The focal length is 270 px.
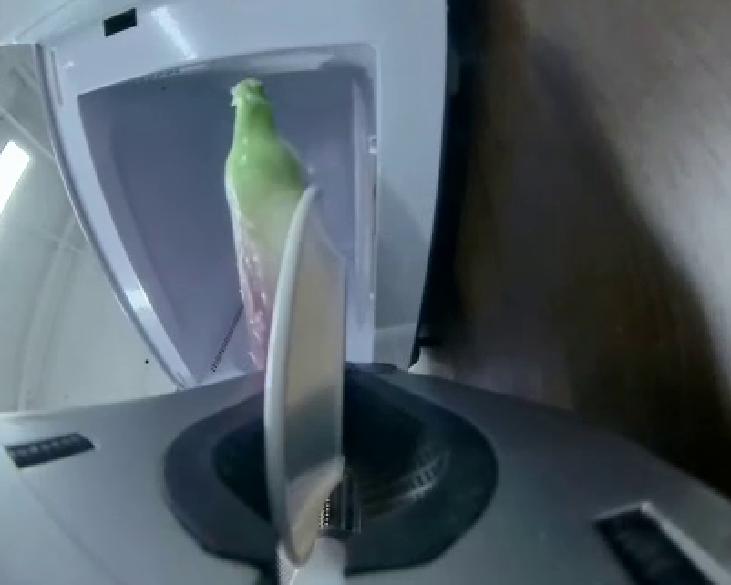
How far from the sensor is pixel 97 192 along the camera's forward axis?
0.119 m

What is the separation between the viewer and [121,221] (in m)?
0.140

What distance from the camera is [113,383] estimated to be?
8.032 ft

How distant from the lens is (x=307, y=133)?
1.079 feet

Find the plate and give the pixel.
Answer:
(307, 347)

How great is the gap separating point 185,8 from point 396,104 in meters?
0.108

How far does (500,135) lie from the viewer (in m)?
0.090

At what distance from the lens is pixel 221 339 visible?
11.83 inches

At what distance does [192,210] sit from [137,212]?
86 millimetres

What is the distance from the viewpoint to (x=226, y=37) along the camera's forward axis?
76 mm

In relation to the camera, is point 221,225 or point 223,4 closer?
point 223,4

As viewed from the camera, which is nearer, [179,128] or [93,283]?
[179,128]

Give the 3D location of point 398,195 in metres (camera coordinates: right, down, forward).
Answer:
(0.017, -0.047, 0.130)

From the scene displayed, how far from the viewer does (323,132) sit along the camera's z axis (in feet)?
1.077

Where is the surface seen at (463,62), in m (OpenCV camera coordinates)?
(0.050, -0.103, 0.097)

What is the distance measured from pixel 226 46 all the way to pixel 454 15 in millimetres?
106

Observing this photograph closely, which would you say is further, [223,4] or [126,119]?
[126,119]

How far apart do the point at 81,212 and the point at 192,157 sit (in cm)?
13.0

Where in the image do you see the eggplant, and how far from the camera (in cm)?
[257, 186], 8.8 cm
